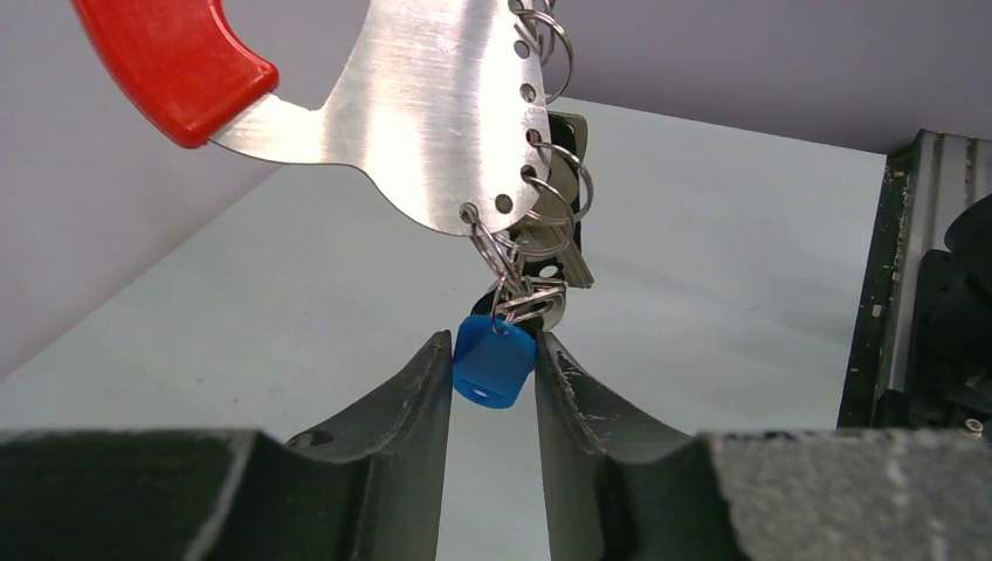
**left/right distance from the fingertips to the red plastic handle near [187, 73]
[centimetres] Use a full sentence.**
The left/right gap between the gripper fingers and the red plastic handle near [187, 73] measures 4.8 centimetres to the left.

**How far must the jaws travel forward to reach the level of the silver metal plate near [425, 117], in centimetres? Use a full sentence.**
The forward distance from the fingertips along the gripper's pointing direction to the silver metal plate near [425, 117] is 1.6 centimetres.

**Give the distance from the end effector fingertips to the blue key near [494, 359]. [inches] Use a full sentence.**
The blue key near [494, 359] is located 0.5 inches from the end effector's fingertips.

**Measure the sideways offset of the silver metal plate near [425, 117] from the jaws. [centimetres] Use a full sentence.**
The lateral offset of the silver metal plate near [425, 117] from the gripper fingertips is 1.4 centimetres to the left.

